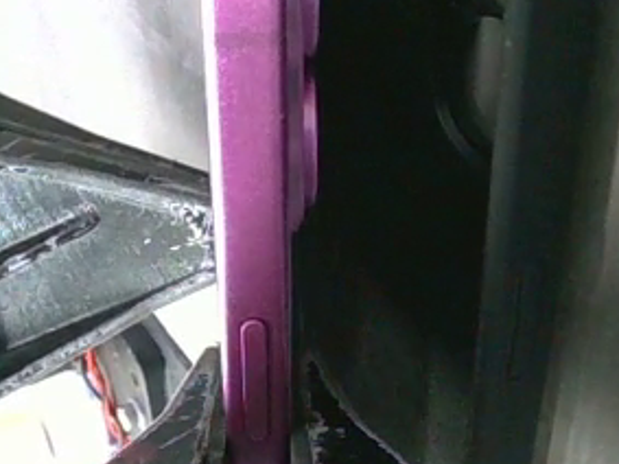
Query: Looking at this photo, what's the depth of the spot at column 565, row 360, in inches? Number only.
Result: 5
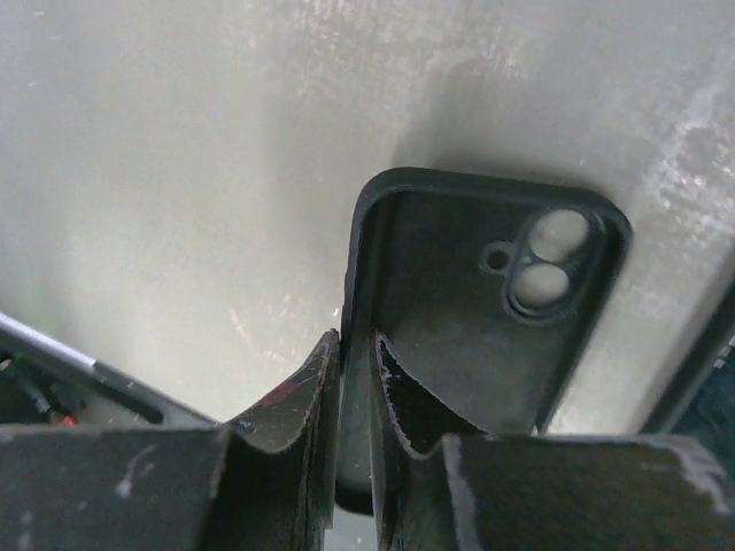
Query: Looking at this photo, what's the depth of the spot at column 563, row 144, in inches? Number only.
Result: 5
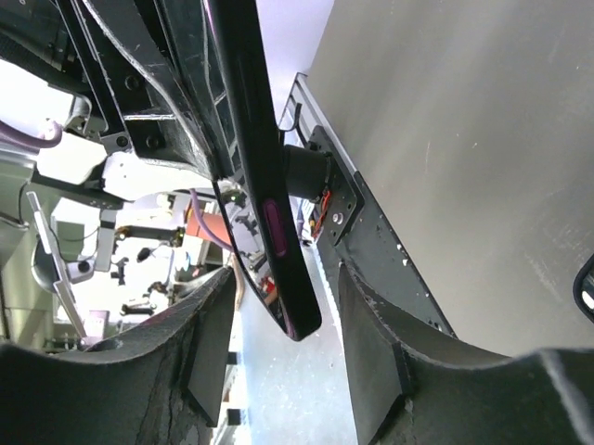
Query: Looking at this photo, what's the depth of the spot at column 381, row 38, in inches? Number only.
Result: 16
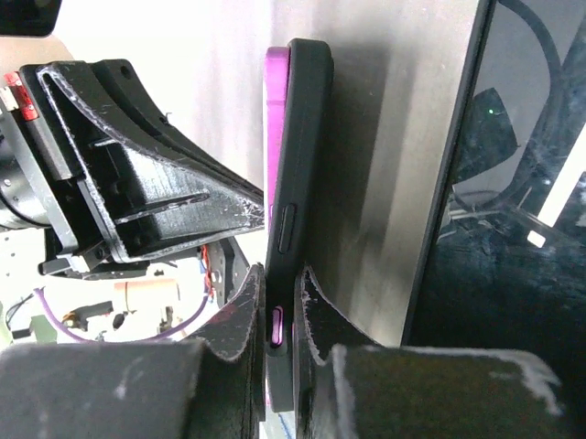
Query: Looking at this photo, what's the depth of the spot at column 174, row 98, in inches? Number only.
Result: 22
